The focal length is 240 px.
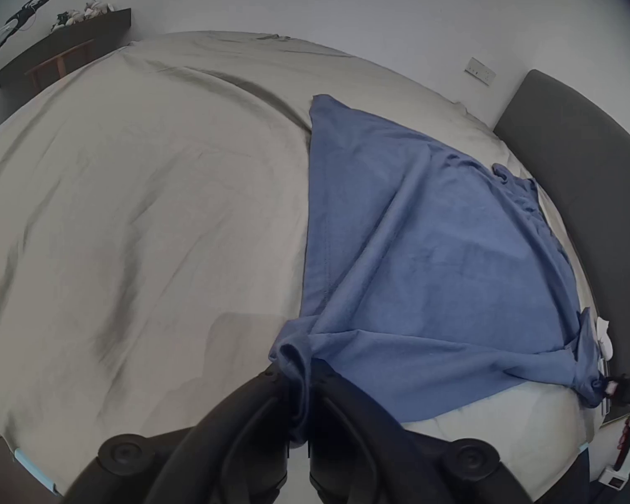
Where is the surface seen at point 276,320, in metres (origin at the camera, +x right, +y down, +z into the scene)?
(-0.027, 0.048, 0.159)

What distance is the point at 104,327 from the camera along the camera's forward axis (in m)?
0.117

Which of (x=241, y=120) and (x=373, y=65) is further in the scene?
(x=373, y=65)

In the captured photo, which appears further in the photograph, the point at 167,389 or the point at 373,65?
the point at 373,65

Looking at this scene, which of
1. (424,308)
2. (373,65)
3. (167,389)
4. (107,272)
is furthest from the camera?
(373,65)

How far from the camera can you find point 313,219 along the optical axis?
0.696 feet

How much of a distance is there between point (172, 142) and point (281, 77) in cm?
33.8

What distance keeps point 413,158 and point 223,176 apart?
287 millimetres

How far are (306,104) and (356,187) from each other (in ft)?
0.719

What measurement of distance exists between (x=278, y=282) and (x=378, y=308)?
8.3 cm

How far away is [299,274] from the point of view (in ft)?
0.597

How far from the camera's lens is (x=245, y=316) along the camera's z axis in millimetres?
155

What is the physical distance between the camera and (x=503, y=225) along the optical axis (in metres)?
0.329

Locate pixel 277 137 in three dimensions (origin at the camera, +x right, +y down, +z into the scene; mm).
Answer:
(-45, -142, 269)

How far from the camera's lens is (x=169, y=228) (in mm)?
172

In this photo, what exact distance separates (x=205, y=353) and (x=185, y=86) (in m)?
0.434

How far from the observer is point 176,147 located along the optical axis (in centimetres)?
22.2

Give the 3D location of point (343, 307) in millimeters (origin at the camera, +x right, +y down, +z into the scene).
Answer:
(20, 39, 165)

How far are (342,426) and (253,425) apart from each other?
0.028 m

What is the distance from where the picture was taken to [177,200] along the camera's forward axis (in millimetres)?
187

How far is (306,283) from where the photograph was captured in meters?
0.180

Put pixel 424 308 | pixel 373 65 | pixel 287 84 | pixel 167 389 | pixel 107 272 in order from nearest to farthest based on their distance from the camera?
pixel 167 389 → pixel 107 272 → pixel 424 308 → pixel 287 84 → pixel 373 65

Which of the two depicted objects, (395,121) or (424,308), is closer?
(424,308)
